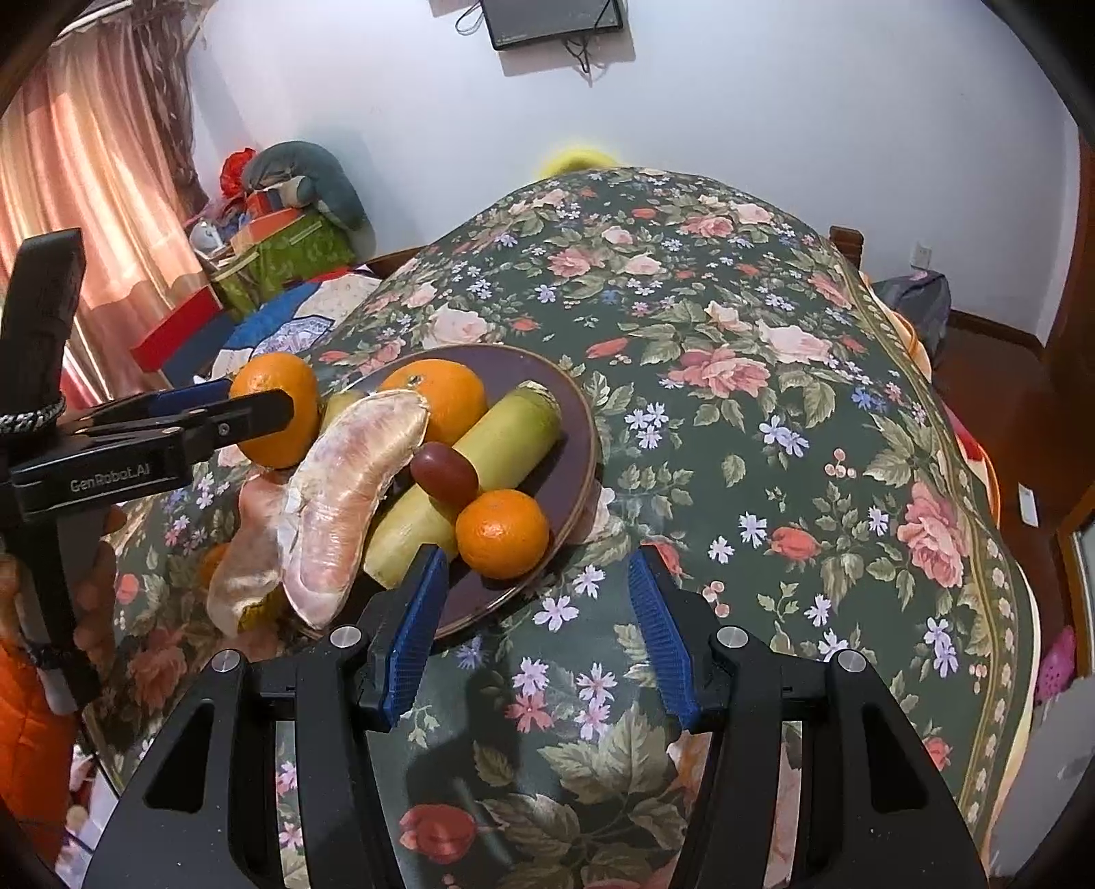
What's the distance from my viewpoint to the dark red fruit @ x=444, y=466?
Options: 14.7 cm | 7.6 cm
14.7 cm
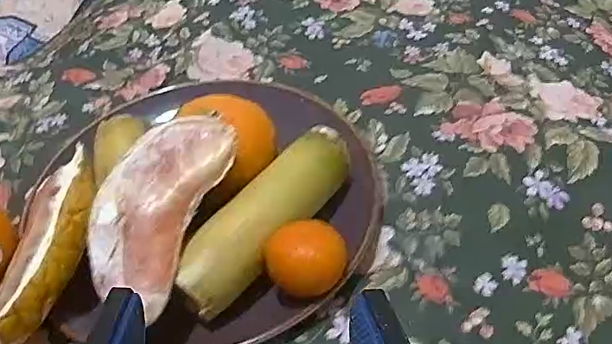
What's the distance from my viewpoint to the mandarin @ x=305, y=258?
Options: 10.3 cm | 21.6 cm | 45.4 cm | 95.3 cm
21.6 cm
